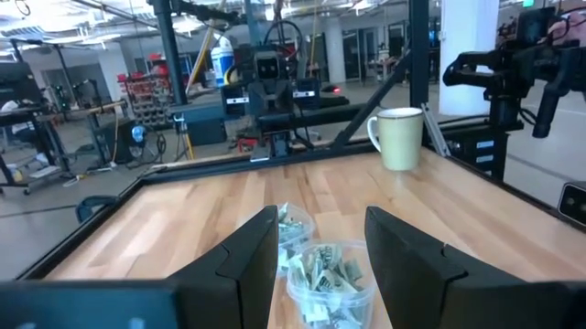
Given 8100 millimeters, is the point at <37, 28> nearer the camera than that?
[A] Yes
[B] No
A
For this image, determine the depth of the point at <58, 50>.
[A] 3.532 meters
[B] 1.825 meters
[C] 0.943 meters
A
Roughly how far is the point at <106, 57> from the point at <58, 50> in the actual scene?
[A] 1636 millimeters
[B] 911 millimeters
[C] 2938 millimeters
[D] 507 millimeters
D
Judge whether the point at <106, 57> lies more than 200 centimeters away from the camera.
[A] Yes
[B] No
A
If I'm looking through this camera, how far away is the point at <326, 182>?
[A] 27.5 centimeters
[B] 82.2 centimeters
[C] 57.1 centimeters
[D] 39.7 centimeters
C
